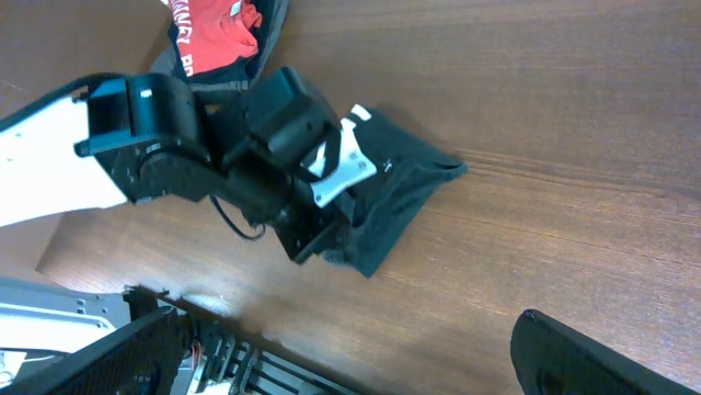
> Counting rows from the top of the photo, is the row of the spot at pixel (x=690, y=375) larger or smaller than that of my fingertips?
larger
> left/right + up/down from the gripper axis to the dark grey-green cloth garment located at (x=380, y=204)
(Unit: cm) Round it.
4 right, 14 down
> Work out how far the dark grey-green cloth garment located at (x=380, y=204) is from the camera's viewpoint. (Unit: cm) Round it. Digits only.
49
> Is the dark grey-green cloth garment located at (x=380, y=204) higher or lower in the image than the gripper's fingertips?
higher
